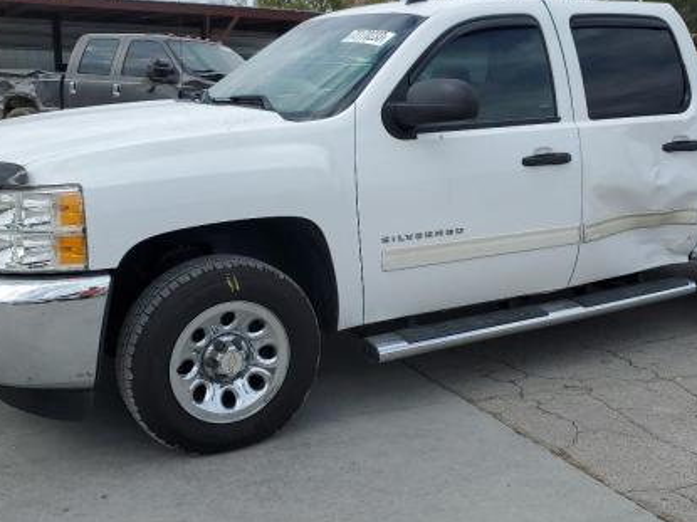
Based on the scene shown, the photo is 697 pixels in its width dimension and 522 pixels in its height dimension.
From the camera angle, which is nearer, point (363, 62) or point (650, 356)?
point (363, 62)

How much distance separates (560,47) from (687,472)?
222 cm

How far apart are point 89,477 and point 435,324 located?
171 centimetres

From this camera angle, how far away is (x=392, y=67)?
13.9 feet

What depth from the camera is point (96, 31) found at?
26.5 m

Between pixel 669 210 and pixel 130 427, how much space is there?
3067 mm

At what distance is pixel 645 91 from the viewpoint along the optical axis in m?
4.97

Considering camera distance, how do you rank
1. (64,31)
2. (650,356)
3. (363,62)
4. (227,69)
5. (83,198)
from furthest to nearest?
(64,31) → (227,69) → (650,356) → (363,62) → (83,198)

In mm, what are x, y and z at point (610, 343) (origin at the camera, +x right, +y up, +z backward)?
(1572, -495, -5445)

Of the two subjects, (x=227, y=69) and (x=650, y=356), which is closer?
(x=650, y=356)

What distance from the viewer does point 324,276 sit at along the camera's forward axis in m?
4.18

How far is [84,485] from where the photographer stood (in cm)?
377

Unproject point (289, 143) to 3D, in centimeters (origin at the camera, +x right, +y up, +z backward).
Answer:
(-25, 50, -395)

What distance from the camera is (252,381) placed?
4039 millimetres

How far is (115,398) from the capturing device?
15.5 ft

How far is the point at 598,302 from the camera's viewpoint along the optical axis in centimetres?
489

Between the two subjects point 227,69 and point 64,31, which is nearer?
point 227,69

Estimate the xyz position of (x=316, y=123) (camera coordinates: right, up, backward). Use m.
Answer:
(-0.14, 0.60, -4.02)

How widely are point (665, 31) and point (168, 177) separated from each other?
10.3ft

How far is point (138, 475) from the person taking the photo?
151 inches

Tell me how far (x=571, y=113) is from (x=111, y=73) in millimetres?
9970

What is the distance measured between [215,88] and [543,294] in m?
2.11

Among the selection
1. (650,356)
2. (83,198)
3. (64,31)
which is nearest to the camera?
(83,198)
